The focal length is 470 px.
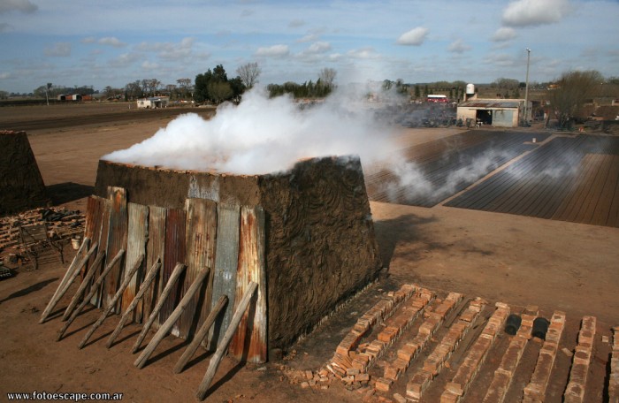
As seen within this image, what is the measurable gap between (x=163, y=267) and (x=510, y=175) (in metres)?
17.7

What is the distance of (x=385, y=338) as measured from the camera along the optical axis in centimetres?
666

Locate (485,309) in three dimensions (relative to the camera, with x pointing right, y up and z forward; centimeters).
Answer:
(297, -182, 791)

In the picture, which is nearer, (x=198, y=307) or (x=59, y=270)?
(x=198, y=307)

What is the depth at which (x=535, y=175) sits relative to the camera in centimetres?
2069

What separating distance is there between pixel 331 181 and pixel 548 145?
89.3 ft

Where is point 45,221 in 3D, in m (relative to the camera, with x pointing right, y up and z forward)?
(-6.91, -0.52, 12.30)

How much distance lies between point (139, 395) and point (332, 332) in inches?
112

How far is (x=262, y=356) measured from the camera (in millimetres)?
6348

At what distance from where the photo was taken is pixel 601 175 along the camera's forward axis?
2045 centimetres

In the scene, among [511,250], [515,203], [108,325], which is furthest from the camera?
[515,203]

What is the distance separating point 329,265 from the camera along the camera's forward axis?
300 inches

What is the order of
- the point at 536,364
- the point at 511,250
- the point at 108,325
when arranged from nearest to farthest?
the point at 536,364
the point at 108,325
the point at 511,250

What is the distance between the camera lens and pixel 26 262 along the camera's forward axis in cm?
1058

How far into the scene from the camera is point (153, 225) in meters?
7.43

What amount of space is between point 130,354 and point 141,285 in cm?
110

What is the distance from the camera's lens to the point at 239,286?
6.51 meters

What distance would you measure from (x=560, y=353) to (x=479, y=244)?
5.20 meters

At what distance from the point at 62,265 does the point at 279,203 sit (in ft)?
21.0

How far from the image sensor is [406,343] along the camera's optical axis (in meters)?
6.64

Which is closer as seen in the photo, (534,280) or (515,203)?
(534,280)

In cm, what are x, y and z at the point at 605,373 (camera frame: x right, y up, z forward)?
(388, -225, 616)

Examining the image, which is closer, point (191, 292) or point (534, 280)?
point (191, 292)
